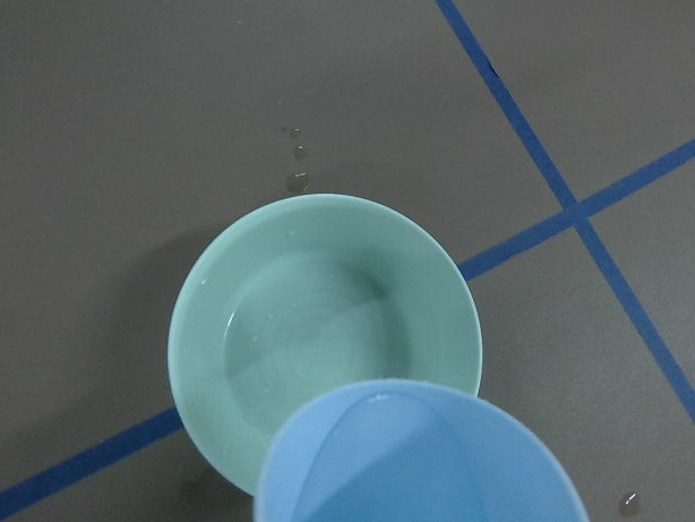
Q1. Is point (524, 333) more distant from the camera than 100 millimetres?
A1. yes

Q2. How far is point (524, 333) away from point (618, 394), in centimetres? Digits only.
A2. 5.6

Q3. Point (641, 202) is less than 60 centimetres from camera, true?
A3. yes

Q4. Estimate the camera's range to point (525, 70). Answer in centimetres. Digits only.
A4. 30.3

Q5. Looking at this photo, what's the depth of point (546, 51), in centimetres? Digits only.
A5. 30.9

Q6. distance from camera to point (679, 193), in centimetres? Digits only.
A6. 29.8

